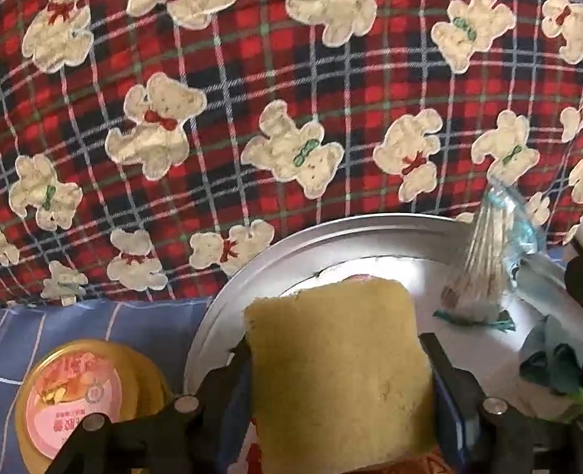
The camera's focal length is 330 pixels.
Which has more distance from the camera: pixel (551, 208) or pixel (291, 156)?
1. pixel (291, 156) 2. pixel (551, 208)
2.
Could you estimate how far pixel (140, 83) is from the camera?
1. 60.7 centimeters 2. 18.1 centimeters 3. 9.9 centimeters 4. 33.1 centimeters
2.
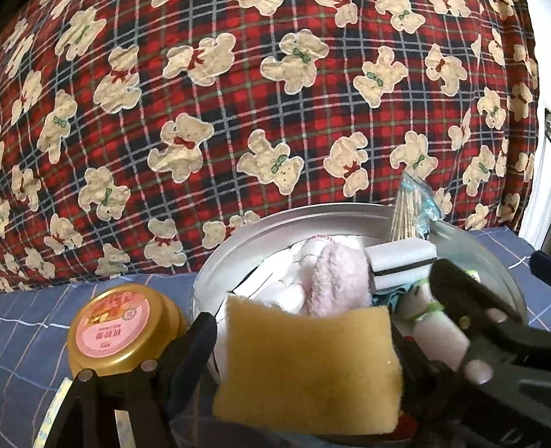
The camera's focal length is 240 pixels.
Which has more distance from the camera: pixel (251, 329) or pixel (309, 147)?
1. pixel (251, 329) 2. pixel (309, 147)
2.
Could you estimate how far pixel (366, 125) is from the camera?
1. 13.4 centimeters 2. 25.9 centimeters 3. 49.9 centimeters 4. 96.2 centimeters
2.
